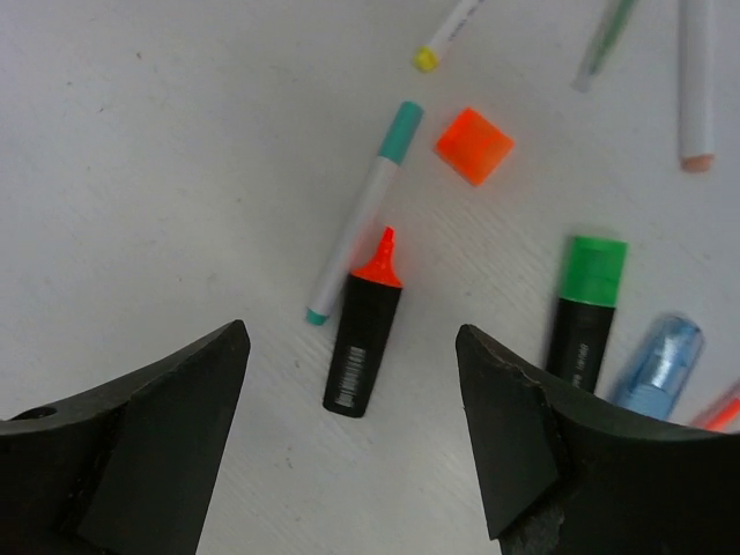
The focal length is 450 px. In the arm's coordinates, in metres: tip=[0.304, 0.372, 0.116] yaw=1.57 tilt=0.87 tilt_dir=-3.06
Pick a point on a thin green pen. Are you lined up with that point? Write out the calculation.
Thin green pen: at (615, 20)
Spot straight below the gripper: (373, 313)
Error right in the image ≈ 0.116 m
Error up in the image ≈ 0.145 m
Image right, in the arm's axes = (cos(yaw), sin(yaw)) = (cos(1.57), sin(1.57)) = (0.001, 1.000)
Image up, in the arm's axes = (-sin(yaw), cos(yaw)) = (-1.000, 0.001)
Move = error right × image right + error up × image up = 0.116 × (0.001, 1.000) + 0.145 × (-1.000, 0.001) = (-0.145, 0.116) m
Goal = tip + move = (0.304, 0.372) + (-0.145, 0.116) = (0.159, 0.488) m
Length of the move = √((-0.145)² + 0.116²) = 0.186 m
Lined up (within 0.02 m)? 0.186 ≥ 0.02, so no
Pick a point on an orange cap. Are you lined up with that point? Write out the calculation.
Orange cap: at (474, 147)
Spot straight below the gripper: (373, 313)
Error right in the image ≈ 0.049 m
Error up in the image ≈ 0.082 m
Image right, in the arm's axes = (cos(yaw), sin(yaw)) = (cos(1.57), sin(1.57)) = (0.001, 1.000)
Image up, in the arm's axes = (-sin(yaw), cos(yaw)) = (-1.000, 0.001)
Move = error right × image right + error up × image up = 0.049 × (0.001, 1.000) + 0.082 × (-1.000, 0.001) = (-0.082, 0.049) m
Goal = tip + move = (0.304, 0.372) + (-0.082, 0.049) = (0.222, 0.421) m
Length of the move = √((-0.082)² + 0.049²) = 0.096 m
Lined up (within 0.02 m)? 0.096 ≥ 0.02, so no
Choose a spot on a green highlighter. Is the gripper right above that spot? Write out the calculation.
Green highlighter: at (590, 291)
Spot straight below the gripper: (373, 313)
Error right in the image ≈ 0.104 m
Error up in the image ≈ 0.012 m
Image right, in the arm's axes = (cos(yaw), sin(yaw)) = (cos(1.57), sin(1.57)) = (0.001, 1.000)
Image up, in the arm's axes = (-sin(yaw), cos(yaw)) = (-1.000, 0.001)
Move = error right × image right + error up × image up = 0.104 × (0.001, 1.000) + 0.012 × (-1.000, 0.001) = (-0.012, 0.104) m
Goal = tip + move = (0.304, 0.372) + (-0.012, 0.104) = (0.292, 0.476) m
Length of the move = √((-0.012)² + 0.104²) = 0.105 m
Lined up (within 0.02 m)? 0.105 ≥ 0.02, so no
